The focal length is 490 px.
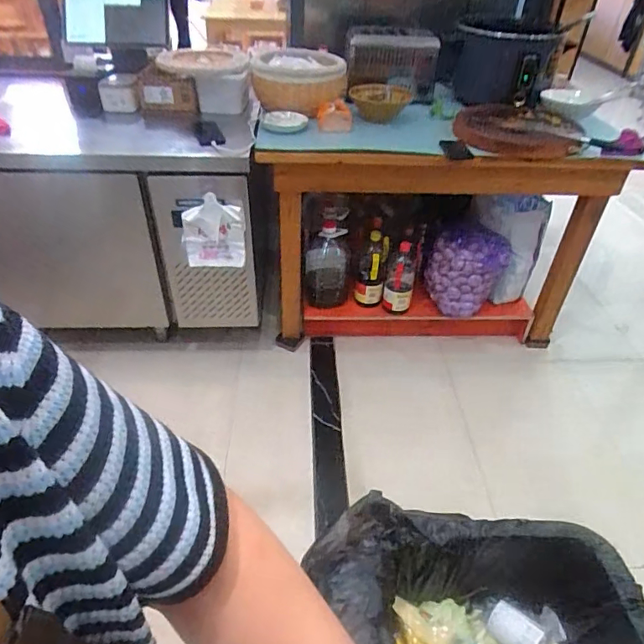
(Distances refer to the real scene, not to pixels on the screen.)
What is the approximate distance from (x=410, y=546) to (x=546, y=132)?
4.650ft

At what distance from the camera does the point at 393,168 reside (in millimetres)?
1481

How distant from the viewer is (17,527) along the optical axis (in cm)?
20.0

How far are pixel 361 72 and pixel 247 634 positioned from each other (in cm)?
182.4

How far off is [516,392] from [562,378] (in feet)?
0.602

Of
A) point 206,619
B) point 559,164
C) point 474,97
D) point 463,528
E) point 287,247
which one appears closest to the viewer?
point 206,619

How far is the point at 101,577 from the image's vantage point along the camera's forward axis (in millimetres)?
226

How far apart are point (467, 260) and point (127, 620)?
5.680 feet

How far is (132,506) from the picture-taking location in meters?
0.240

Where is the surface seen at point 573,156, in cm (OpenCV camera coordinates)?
(77.0, -50.8, 151.5)

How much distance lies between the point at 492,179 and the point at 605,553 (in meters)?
1.093

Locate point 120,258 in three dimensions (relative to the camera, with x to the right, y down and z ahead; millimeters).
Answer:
(-700, -220, 1716)

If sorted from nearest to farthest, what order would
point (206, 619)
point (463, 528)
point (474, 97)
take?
1. point (206, 619)
2. point (463, 528)
3. point (474, 97)

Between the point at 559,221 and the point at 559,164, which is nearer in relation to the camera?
the point at 559,164

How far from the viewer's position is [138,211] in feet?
5.058

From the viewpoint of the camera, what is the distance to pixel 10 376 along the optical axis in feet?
0.644

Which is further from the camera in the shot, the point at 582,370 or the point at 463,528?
the point at 582,370

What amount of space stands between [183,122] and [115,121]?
9.29 inches

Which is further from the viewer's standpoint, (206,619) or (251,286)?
(251,286)

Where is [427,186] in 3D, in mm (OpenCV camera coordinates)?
(332, -428, 1562)

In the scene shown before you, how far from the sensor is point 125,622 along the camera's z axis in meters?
0.256

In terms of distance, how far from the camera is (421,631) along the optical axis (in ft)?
2.599

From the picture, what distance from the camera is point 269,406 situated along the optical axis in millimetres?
1732
